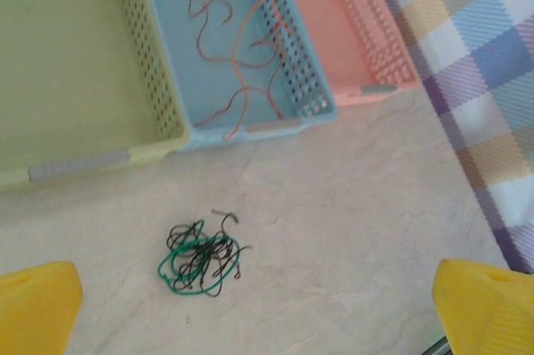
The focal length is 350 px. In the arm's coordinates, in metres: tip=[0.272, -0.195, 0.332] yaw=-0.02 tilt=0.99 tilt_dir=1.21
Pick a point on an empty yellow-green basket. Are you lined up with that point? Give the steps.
Empty yellow-green basket: pixel (51, 55)
Going straight down, the gripper lands at: (108, 308)
Error right in the picture ~ -0.108 m
Error up in the picture ~ 0.263 m
Picture right, in the arm's axes = (cos(yaw), sin(yaw)) = (cos(-0.02), sin(-0.02)) = (1.000, -0.020)
Picture up, in the arm's axes = (-sin(yaw), cos(yaw)) = (0.020, 1.000)
Move = error right * picture right + error up * picture up = -0.108 * (1.000, -0.020) + 0.263 * (0.020, 1.000) = (-0.103, 0.265) m
Goal = tip + move = (0.272, -0.195) + (-0.103, 0.265) = (0.169, 0.070) m
Distance to move = sqrt((-0.103)**2 + 0.265**2) = 0.284 m
Lined up (within 0.02 m)? 0.284 >= 0.02, so no
